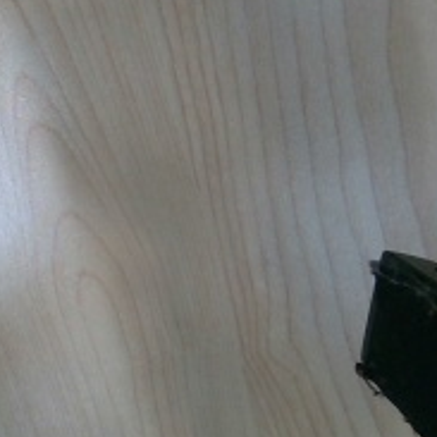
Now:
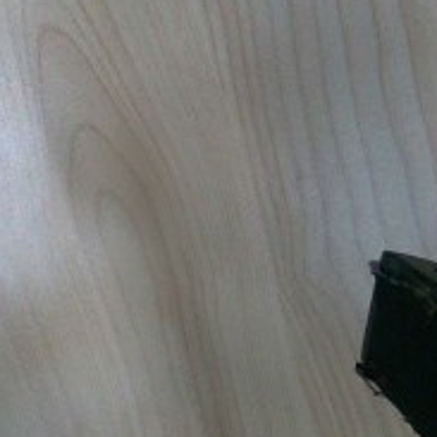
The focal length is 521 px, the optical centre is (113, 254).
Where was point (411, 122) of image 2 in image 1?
[370, 221]
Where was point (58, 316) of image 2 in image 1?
[39, 382]
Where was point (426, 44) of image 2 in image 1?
[384, 153]
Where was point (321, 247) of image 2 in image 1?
[284, 328]
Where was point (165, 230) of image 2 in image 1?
[142, 309]
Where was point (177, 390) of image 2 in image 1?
out of view
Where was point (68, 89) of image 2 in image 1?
[55, 180]
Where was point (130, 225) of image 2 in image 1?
[109, 304]
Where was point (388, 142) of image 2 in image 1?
[348, 237]
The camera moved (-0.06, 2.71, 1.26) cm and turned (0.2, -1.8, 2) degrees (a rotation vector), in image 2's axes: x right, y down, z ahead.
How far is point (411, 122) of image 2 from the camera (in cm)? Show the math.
Match in image 1: (370, 221)
Lens distortion: small
Corrected for the turn = (370, 221) rotated by (-0.2, 1.8, -2) degrees = (389, 213)
Shift in y = 213 − 122 = 91 px
Pixels from centre = 213 − 254 = -41 px
Depth = (focal length × move down − pixels from centre × move ahead) / shift = (521 × 2.71 − (-41) × 1.26) / 91 = (1411.91 − (-51.66)) / 91 = 1463.57 / 91 = 16.1 cm
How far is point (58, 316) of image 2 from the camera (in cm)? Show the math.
Match in image 1: (39, 382)
Lens distortion: small
Corrected for the turn = (39, 382) rotated by (-0.2, 1.8, -2) degrees = (60, 386)
Shift in y = 386 − 316 = 70 px
Pixels from centre = 386 − 254 = 132 px
Depth = (focal length × move down − pixels from centre × move ahead) / shift = (521 × 2.71 − 132 × 1.26) / 70 = (1411.91 − 166.32) / 70 = 1245.59 / 70 = 17.8 cm
